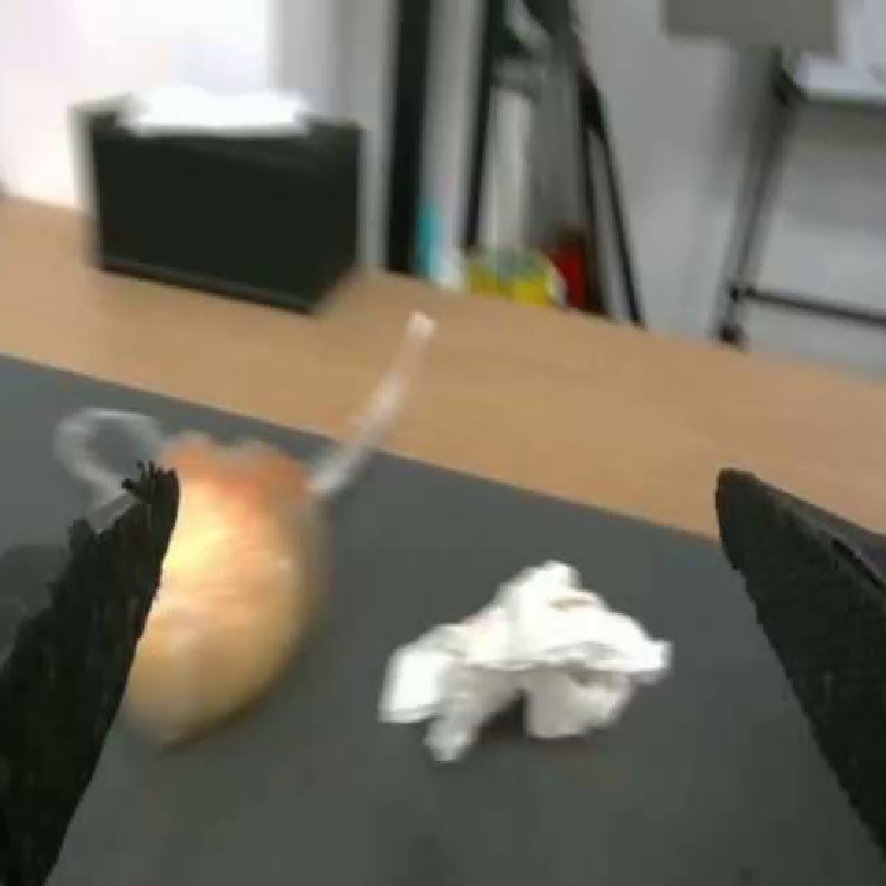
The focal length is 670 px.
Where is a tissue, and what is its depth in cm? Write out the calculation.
Pixel: (532, 657)
Opposite edges: (425, 736), (622, 612)
Size in pixels = √((622 − 425)² + (736 − 612)²) = 233 px
Physical size ≈ 7.6 cm
Distance = focal length × physical size ÷ size in pixels = 670 × 7.6 ÷ 233 = 21.9 cm
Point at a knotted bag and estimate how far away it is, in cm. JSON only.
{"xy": [223, 577], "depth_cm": 22.0}
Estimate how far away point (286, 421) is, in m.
0.393
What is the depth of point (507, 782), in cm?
22.7
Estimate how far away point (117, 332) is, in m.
0.462
